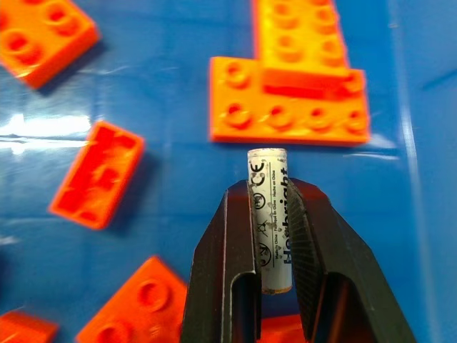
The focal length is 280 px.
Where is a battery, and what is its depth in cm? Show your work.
Pixel: (267, 163)
Edges: (266, 149), (273, 294)
Size in the image = √((273 - 266)² + (294 - 149)²) = 145 px
Physical size ≈ 4.7 cm
Distance from the camera = focal length · physical size / size in the image = 280 · 4.7 / 145 = 9.1 cm
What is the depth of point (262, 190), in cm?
9.4
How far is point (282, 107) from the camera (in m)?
0.11
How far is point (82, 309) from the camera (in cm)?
9.2
